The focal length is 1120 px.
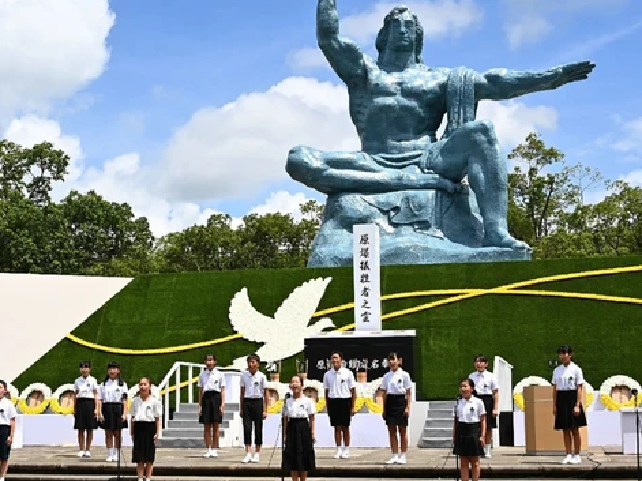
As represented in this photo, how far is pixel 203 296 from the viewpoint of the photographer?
23.0 metres

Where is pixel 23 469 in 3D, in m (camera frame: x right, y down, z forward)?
(-3.43, 2.64, 12.85)

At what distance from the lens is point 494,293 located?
21.3m

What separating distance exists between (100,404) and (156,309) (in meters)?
8.36

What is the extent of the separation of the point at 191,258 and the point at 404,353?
28.5 metres

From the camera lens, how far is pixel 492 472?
1160cm

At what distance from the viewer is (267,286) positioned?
22.8 m

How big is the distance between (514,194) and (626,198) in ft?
14.1

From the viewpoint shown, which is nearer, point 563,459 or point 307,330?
point 563,459

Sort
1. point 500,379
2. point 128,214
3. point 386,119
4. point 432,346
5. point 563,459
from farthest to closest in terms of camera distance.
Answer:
point 128,214 > point 386,119 > point 432,346 > point 500,379 > point 563,459

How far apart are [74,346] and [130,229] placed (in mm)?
23384

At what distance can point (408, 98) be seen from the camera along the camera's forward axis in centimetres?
2494

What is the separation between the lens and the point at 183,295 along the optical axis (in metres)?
23.2

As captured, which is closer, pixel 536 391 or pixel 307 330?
pixel 536 391

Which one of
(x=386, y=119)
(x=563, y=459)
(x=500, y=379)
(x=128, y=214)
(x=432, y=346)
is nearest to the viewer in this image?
(x=563, y=459)

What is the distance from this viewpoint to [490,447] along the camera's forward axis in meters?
13.7

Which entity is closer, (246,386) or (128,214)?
(246,386)

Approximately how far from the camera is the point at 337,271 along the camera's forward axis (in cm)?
2252

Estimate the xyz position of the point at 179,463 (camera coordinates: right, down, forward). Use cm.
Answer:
(-165, 260, 1300)

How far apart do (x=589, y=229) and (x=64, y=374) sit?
27360 millimetres

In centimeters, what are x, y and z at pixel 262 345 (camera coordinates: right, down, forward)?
(-113, 202, 2151)

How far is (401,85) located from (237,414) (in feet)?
35.1

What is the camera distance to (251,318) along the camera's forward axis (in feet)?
72.3
